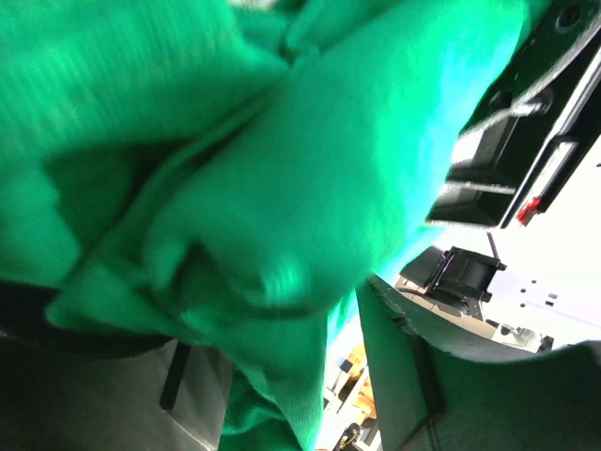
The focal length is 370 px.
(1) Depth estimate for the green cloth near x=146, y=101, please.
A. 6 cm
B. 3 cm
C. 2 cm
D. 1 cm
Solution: A
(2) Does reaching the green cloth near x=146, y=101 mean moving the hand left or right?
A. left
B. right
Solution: A
